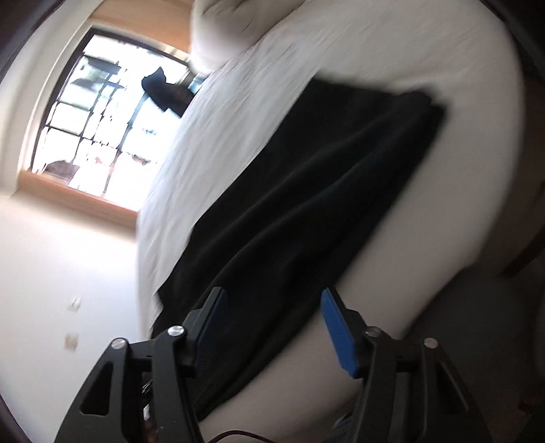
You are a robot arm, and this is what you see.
### Depth check: which is nearer the camera, the spot at (376, 270) or the spot at (305, 93)? Use a full sentence.
Between the spot at (305, 93) and the spot at (376, 270), the nearer to the camera turns out to be the spot at (376, 270).

### The spot at (385, 288) and the spot at (313, 358): which is further from the camera? Use a full sentence.
Of the spot at (385, 288) and the spot at (313, 358), the more remote from the camera is the spot at (313, 358).

### Taking the spot at (294, 391) as the closer one, how much farther is the spot at (101, 264)? Use a full sentence.
The extra depth of the spot at (101, 264) over the spot at (294, 391) is 130.7 centimeters.

### Camera distance of the spot at (264, 285)? Use a full sentence.
The spot at (264, 285) sits 19.6 centimeters from the camera.

### How far is the spot at (385, 288) located from the spot at (264, 285)? Use a full sentence.
In the real scene, the spot at (385, 288) and the spot at (264, 285) are separated by 11.0 centimeters, point to point.

